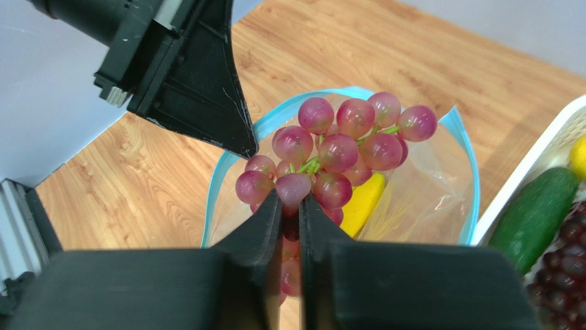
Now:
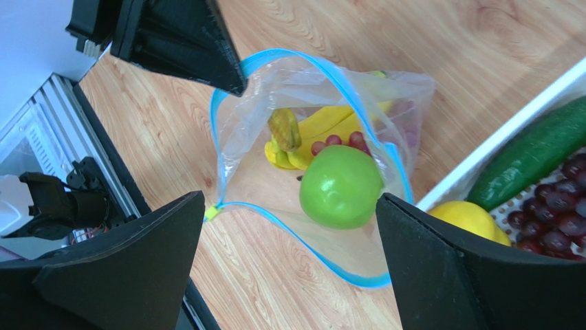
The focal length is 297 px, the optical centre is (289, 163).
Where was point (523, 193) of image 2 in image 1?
[532, 267]
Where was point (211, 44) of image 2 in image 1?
[230, 108]
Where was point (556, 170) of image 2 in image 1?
[554, 238]
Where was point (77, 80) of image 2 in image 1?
[32, 186]
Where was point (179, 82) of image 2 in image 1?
[156, 180]
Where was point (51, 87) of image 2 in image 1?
[1, 193]
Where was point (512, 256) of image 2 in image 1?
on the gripper
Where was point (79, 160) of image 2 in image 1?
[14, 277]
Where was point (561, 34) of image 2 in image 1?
[506, 123]
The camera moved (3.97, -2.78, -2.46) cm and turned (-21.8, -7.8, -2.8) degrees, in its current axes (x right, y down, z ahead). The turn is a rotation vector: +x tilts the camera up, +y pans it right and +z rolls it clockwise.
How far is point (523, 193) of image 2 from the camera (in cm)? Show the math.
Same point in image 1: (532, 267)
Lens distortion: small
Without the rotation = (532, 267) rotated by (21.8, 7.8, 2.8) degrees = (584, 169)
Disparity in x = 584 - 523 = 61 px
Pixels from centre = 584 - 289 = 295 px
Depth = (focal length * move right - pixels from centre * move ahead) / disparity = (297 * 3.97 - 295 * (-2.46)) / 61 = (1179.09 - (-725.7)) / 61 = 1904.79 / 61 = 31.2 cm
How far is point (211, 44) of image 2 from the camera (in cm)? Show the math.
Same point in image 1: (230, 108)
Lens distortion: small
Without the rotation = (230, 108) rotated by (21.8, 7.8, 2.8) degrees = (272, -25)
Disparity in y = -25 - 44 = -69 px
Pixels from centre = -25 - 163 = -188 px
Depth = (focal length * move down - pixels from centre * move ahead) / disparity = (297 * (-2.78) - (-188) * (-2.46)) / (-69) = (-825.66 - 462.48) / (-69) = -1288.14 / (-69) = 18.7 cm
